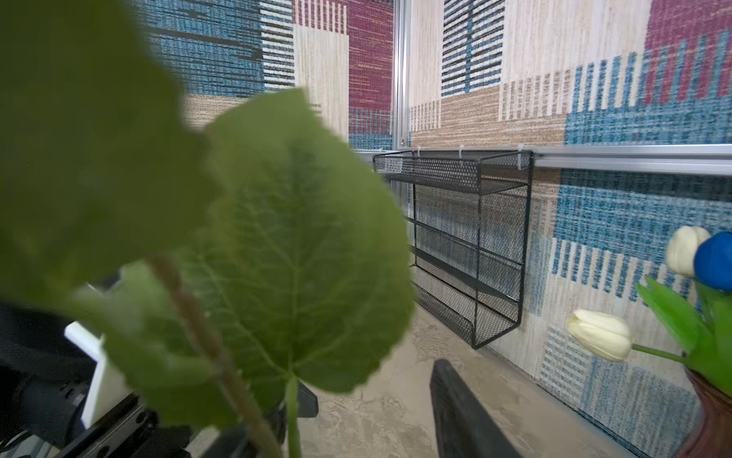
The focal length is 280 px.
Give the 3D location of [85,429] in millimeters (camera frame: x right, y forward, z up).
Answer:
(-171, 169, -114)

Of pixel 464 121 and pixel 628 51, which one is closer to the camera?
pixel 628 51

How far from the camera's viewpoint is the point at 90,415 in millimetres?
159

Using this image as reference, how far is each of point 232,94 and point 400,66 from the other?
0.437 metres

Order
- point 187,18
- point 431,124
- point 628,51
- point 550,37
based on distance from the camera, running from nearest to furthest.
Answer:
point 628,51 < point 550,37 < point 187,18 < point 431,124

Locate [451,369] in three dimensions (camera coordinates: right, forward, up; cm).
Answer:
(2.7, 8.8, -4.1)

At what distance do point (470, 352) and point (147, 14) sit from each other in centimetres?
87.8

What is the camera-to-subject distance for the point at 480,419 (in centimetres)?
6.9

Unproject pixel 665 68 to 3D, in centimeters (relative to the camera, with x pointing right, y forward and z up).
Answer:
(36.2, 33.5, 18.3)

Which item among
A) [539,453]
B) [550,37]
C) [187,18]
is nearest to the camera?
[539,453]

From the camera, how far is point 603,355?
0.791 feet

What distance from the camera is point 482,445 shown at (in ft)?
0.205

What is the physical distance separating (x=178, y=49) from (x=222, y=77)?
0.085 metres

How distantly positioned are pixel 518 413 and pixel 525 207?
319 mm

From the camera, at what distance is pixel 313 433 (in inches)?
16.51

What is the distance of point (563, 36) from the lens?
1.367 ft

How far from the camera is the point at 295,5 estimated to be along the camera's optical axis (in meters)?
0.607

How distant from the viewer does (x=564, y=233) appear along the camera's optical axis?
468 millimetres

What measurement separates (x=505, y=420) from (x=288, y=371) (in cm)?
49.8

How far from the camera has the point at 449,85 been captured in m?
0.624

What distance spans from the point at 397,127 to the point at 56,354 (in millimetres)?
760

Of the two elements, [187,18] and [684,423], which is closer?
[684,423]

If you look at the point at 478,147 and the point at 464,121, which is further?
the point at 464,121
